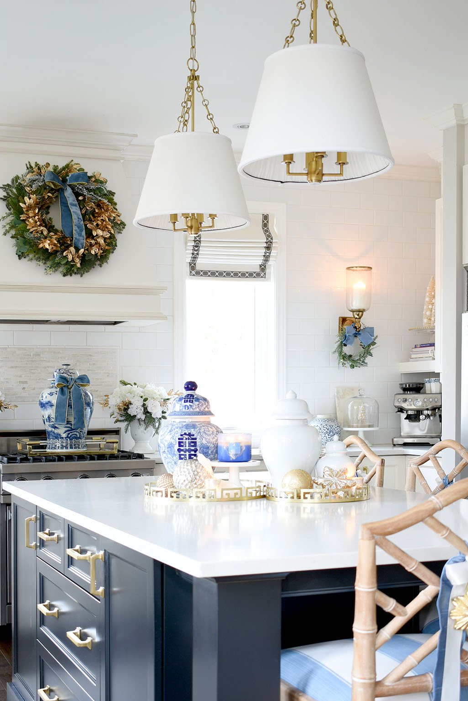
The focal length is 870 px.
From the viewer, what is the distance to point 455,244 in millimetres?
4839

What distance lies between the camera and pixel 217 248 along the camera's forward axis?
5733 millimetres

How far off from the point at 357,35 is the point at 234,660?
3090 millimetres

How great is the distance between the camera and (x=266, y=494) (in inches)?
101

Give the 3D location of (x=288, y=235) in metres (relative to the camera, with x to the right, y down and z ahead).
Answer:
(0.37, -0.77, 5.88)

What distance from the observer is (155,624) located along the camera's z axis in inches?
74.7

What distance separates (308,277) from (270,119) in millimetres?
3860

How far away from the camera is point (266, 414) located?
581cm

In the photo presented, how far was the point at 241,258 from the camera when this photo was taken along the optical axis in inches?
228

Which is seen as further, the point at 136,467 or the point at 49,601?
the point at 136,467

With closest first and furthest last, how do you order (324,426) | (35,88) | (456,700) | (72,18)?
(456,700) → (72,18) → (35,88) → (324,426)

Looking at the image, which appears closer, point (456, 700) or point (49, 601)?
point (456, 700)

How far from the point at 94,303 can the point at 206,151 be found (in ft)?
7.91

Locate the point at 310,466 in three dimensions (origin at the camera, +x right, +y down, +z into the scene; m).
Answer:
(0.23, 0.35, 2.65)

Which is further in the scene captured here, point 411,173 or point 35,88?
point 411,173

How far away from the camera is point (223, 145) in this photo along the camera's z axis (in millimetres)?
2738

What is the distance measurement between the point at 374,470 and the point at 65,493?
1.14 m

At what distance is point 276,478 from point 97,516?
0.64 m

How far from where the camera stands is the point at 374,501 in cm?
262

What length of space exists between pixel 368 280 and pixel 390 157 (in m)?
3.84

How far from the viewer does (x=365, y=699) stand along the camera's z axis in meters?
1.54

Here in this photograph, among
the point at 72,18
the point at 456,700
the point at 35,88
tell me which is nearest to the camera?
the point at 456,700

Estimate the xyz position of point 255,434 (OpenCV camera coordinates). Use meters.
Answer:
(0.14, 0.55, 5.78)
